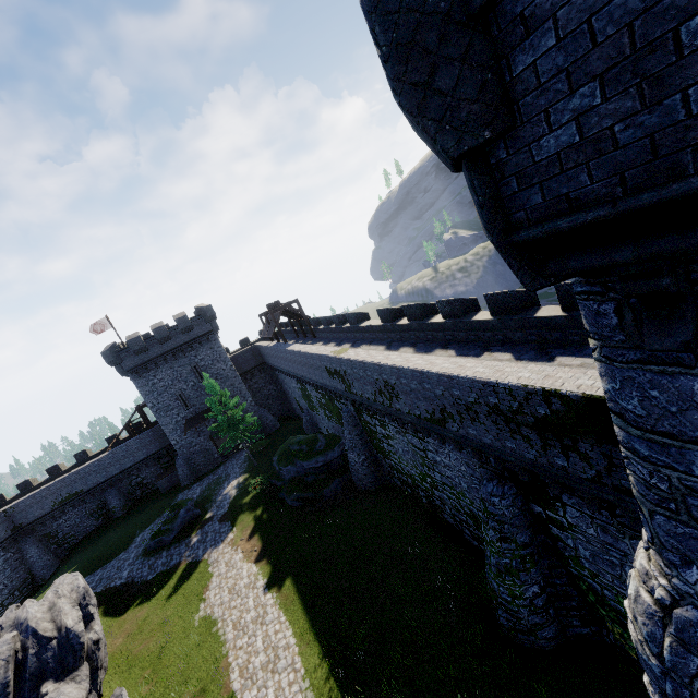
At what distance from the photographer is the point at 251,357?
147ft

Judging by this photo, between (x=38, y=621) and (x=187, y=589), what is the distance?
846 cm

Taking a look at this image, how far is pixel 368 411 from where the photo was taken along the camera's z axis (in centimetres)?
2100

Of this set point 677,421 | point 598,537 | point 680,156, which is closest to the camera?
point 680,156

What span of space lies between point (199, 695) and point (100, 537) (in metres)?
28.8

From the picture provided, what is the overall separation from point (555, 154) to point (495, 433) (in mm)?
9103

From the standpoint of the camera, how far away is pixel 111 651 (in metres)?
19.7

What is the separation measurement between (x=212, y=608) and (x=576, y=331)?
2359cm

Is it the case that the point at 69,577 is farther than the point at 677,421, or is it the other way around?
the point at 69,577

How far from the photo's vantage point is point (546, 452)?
8.85m

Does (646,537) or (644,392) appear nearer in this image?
(644,392)

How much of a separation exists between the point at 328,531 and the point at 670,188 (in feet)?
78.4

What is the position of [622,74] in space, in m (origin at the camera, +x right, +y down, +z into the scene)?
(1.64, -1.65, 2.10)

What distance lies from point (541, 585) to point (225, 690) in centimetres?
1429

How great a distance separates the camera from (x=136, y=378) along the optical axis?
123 feet

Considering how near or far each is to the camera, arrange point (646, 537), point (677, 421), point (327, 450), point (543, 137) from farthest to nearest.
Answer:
point (327, 450) > point (646, 537) > point (677, 421) > point (543, 137)

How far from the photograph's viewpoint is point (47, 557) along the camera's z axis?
36.9 metres

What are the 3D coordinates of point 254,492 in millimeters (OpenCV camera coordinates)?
(-8253, 12546, 30531)

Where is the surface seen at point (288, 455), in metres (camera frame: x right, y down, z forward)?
(-5.02, 8.82, 28.95)

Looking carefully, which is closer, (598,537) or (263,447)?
(598,537)

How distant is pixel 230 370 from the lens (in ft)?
136

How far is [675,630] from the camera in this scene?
13.2ft

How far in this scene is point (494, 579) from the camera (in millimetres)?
12562
